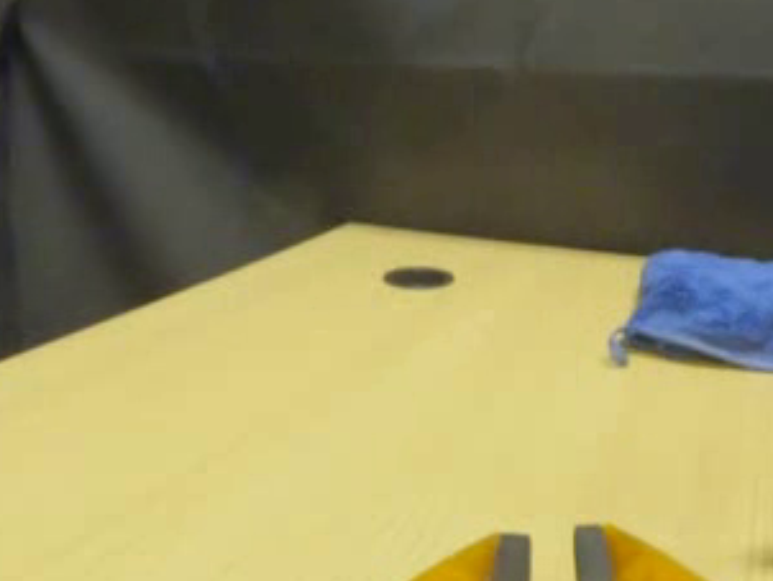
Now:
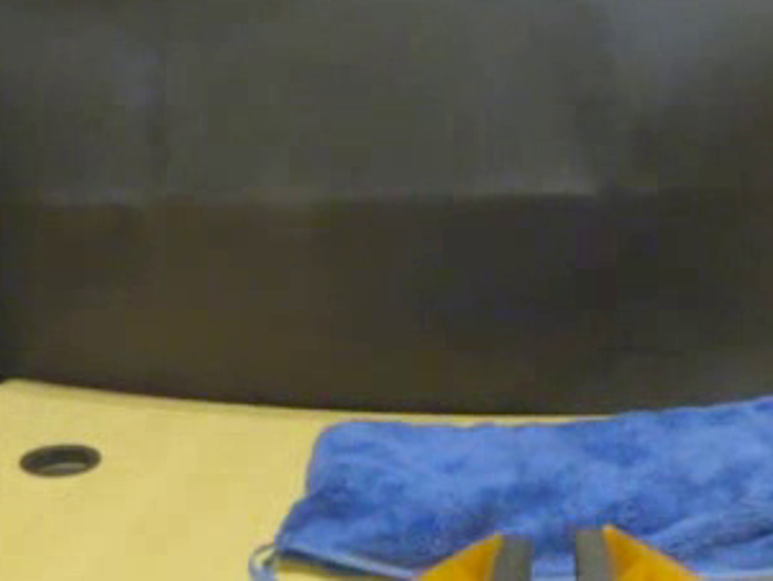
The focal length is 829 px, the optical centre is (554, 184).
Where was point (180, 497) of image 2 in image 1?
[525, 308]
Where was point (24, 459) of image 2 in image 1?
[385, 275]
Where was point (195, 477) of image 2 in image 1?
[536, 295]
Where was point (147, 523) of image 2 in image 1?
[496, 327]
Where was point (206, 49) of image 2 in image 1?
out of view
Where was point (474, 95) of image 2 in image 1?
out of view
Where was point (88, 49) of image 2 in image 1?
out of view
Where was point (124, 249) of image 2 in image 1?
[484, 111]
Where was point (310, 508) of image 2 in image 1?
[656, 302]
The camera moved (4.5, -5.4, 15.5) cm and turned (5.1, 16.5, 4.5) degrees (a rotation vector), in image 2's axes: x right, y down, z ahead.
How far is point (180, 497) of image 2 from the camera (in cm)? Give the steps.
Same point in image 1: (525, 308)
Lens distortion: too large to triangulate
Depth by eye: about 45.2 cm
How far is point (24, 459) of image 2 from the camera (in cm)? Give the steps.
Same point in image 1: (385, 275)
Lens distortion: too large to triangulate
Depth by eye: about 47.3 cm
